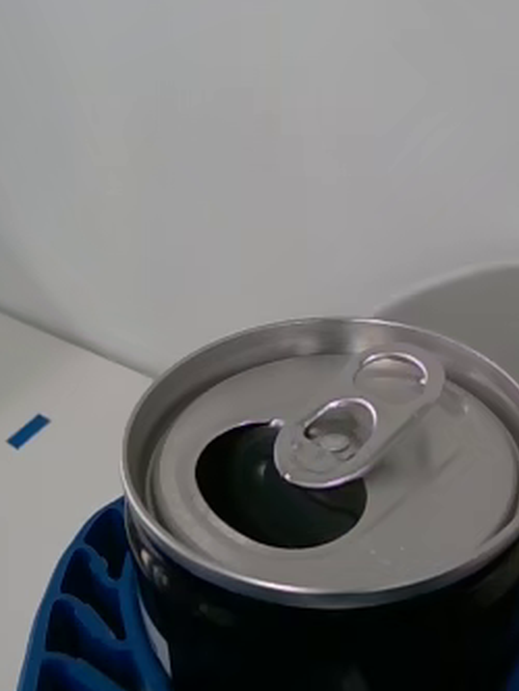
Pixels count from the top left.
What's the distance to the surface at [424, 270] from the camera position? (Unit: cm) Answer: 46.3 cm from the camera.
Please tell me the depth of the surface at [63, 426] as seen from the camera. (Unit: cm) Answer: I'd estimate 73.1 cm.
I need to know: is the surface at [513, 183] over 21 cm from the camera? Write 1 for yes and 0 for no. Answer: 1
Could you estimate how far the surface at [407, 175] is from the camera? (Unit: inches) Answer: 16.8 in.
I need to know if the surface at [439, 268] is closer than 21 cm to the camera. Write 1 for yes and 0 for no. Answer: 0
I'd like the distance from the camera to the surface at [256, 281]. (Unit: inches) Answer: 22.6 in from the camera.
